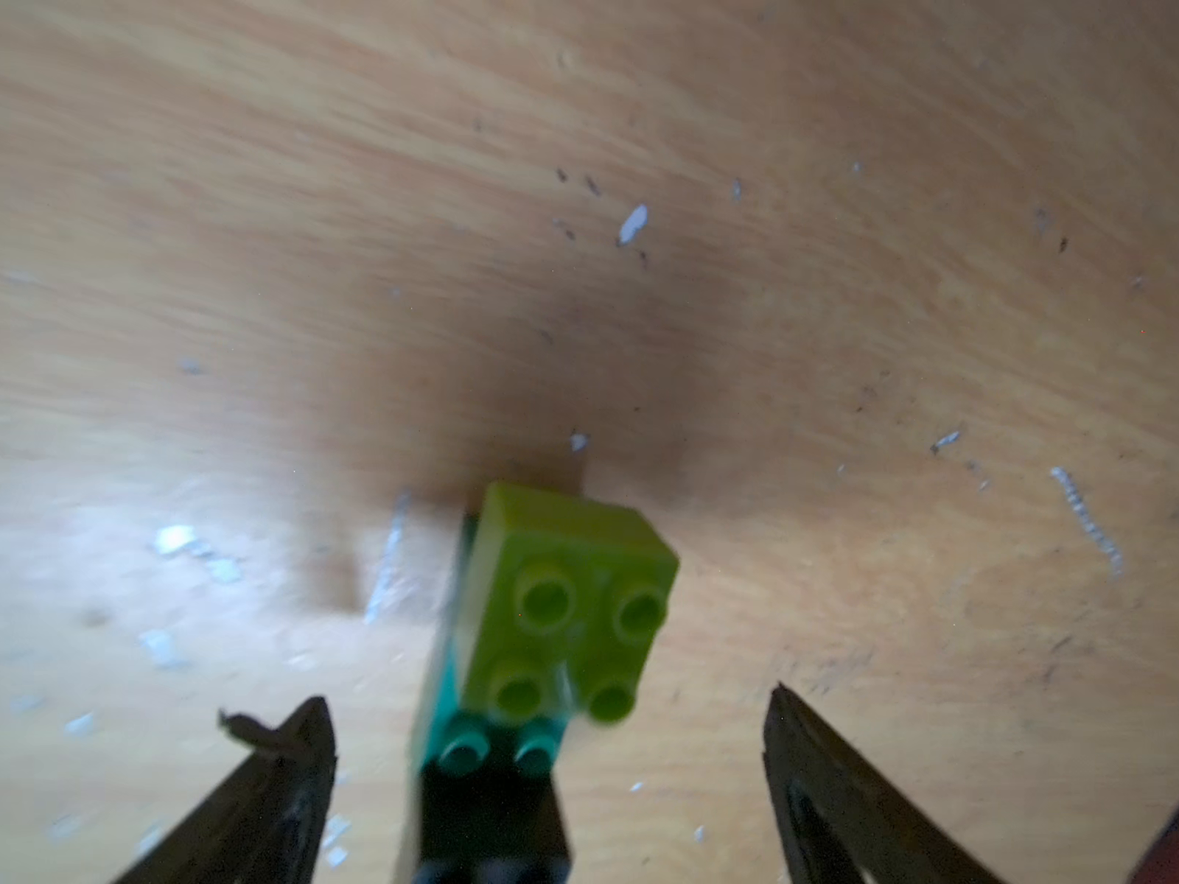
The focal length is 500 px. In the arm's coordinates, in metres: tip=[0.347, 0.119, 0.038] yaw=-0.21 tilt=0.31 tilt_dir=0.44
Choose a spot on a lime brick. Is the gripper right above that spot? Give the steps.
Lime brick: pixel (567, 605)
Going straight down, the gripper lands at: (512, 624)
Error right in the image ~ 0.000 m
Error up in the image ~ 0.032 m
Image right, in the arm's axes = (cos(yaw), sin(yaw)) = (cos(-0.21), sin(-0.21)) = (0.978, -0.208)
Image up, in the arm's axes = (-sin(yaw), cos(yaw)) = (0.208, 0.978)
Move = error right * image right + error up * image up = 0.000 * (0.978, -0.208) + 0.032 * (0.208, 0.978) = (0.007, 0.031) m
New position = tip + move = (0.347, 0.119) + (0.007, 0.031) = (0.354, 0.150) m
Length of the move = sqrt(0.007**2 + 0.031**2) = 0.032 m
Lined up (within 0.02 m)? 0.032 >= 0.02, so no
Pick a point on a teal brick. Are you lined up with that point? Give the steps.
Teal brick: pixel (463, 748)
Going straight down, the gripper lands at: (512, 624)
Error right in the image ~ -0.014 m
Error up in the image ~ -0.012 m
Image right, in the arm's axes = (cos(yaw), sin(yaw)) = (cos(-0.21), sin(-0.21)) = (0.978, -0.208)
Image up, in the arm's axes = (-sin(yaw), cos(yaw)) = (0.208, 0.978)
Move = error right * image right + error up * image up = -0.014 * (0.978, -0.208) + (-0.012) * (0.208, 0.978) = (-0.016, -0.009) m
New position = tip + move = (0.347, 0.119) + (-0.016, -0.009) = (0.331, 0.110) m
Length of the move = sqrt((-0.016)**2 + (-0.009)**2) = 0.018 m
Lined up (within 0.02 m)? 0.018 < 0.02, so yes
